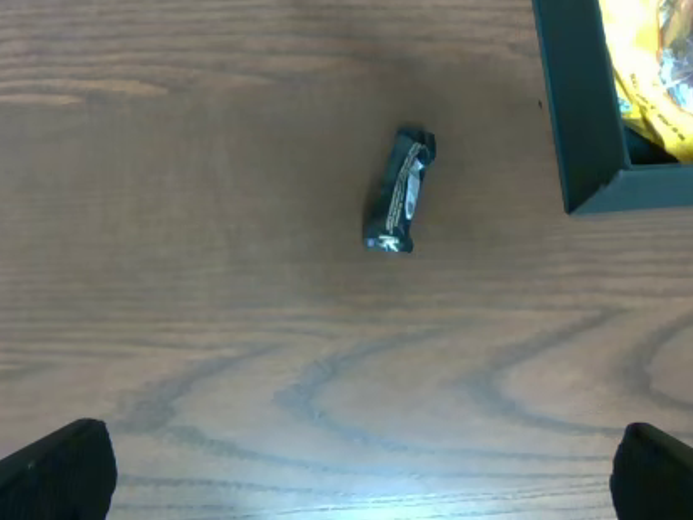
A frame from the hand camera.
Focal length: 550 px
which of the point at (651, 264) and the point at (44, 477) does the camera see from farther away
point at (651, 264)
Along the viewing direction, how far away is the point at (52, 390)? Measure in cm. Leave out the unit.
34.2
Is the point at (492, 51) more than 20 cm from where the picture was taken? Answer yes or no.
yes
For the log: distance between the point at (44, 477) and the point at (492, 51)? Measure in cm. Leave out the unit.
37.7
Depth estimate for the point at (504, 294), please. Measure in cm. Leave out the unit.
34.2
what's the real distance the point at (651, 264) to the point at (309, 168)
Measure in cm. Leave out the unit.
23.0
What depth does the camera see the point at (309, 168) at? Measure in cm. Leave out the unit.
36.5
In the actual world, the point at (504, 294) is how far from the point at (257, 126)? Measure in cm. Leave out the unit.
19.8
